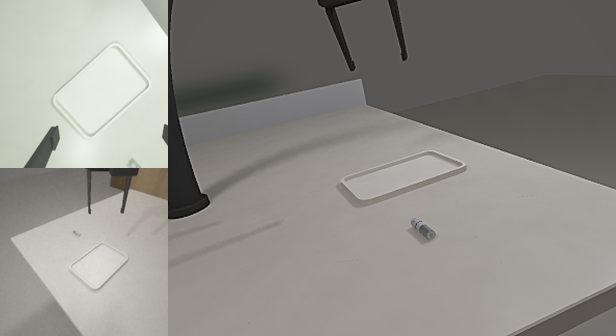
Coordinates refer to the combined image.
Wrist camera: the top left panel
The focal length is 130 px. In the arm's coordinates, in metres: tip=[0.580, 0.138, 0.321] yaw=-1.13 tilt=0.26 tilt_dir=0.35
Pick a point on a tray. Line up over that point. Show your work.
Tray: pixel (102, 91)
Where the gripper would land: (101, 95)
Error right in the image ≈ 0.004 m
Error up in the image ≈ 0.013 m
Image right, in the arm's axes = (cos(yaw), sin(yaw)) = (cos(-1.13), sin(-1.13)) = (0.427, -0.904)
Image up, in the arm's axes = (-sin(yaw), cos(yaw)) = (0.904, 0.427)
Move = error right × image right + error up × image up = 0.004 × (0.427, -0.904) + 0.013 × (0.904, 0.427) = (0.013, 0.002) m
Goal = tip + move = (0.580, 0.138) + (0.013, 0.002) = (0.593, 0.140) m
Distance to move = √(0.013² + 0.002²) = 0.013 m
Already lined up (within 0.02 m)? 0.013 < 0.02, so yes
